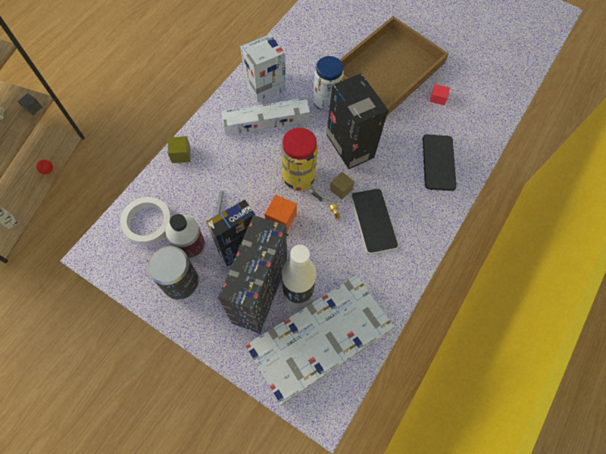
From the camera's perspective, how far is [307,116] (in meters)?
1.101

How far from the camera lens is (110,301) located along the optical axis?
1739 millimetres

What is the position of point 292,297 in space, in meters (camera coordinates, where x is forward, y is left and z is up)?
(0.878, 0.019, -0.130)

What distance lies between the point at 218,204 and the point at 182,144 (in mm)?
156

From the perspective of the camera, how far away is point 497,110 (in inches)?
45.24

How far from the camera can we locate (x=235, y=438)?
1.566 meters

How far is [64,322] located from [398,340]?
1197 mm

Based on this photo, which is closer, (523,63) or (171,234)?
(171,234)

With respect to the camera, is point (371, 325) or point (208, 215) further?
point (208, 215)

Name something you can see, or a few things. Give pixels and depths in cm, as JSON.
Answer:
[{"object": "jar", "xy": [325, 79], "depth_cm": 103.7}, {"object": "box", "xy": [319, 339], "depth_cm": 88.6}, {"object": "cube", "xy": [281, 211], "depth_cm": 97.4}]

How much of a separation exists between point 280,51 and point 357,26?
31.0cm

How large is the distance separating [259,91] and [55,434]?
1298mm

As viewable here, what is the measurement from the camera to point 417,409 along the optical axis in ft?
4.817

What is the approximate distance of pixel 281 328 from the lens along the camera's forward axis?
892 mm

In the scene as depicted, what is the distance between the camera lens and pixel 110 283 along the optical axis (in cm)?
95.7

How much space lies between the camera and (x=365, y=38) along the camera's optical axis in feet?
3.894

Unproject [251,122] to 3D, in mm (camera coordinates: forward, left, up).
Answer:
(1077, 115, 237)

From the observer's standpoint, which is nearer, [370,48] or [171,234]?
[171,234]
